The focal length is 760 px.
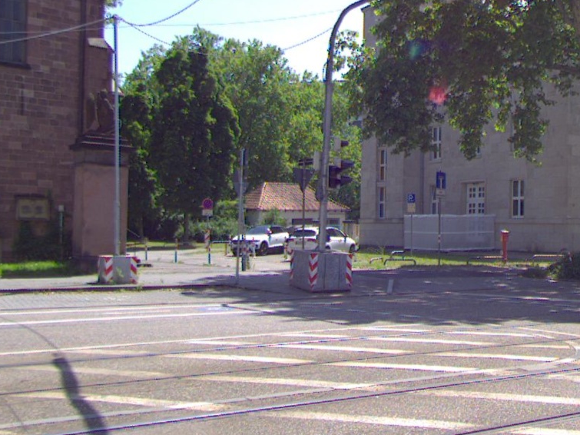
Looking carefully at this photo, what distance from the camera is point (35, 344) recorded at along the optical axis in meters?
9.64

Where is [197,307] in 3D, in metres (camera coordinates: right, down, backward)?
(-1.65, 1.60, -14.33)

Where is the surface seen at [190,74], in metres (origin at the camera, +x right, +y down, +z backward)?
(-6.76, -9.64, -54.80)

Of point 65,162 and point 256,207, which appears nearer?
point 65,162

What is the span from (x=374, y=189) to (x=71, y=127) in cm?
2829

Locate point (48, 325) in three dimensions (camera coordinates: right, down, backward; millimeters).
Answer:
(-3501, 1530, -11726)

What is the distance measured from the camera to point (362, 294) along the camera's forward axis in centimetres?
1715

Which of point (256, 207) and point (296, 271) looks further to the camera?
point (256, 207)

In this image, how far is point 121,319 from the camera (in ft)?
40.5

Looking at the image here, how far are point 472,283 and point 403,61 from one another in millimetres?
8028

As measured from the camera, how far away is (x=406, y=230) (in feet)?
137

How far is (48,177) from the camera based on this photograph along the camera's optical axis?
915 inches

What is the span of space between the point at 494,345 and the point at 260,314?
15.9ft

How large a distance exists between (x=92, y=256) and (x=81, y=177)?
308cm

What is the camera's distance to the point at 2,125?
22.5m

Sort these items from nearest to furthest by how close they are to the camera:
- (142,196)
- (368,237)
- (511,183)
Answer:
(511,183) < (368,237) < (142,196)

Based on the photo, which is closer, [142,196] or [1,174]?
[1,174]

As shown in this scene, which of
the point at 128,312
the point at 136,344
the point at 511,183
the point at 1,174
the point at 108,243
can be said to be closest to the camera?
the point at 136,344

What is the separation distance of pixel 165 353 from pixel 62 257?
15447 mm

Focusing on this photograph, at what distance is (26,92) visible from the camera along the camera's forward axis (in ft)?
75.1

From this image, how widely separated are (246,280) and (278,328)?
8030 mm

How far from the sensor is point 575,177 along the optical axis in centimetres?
3662

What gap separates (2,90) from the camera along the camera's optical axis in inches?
887
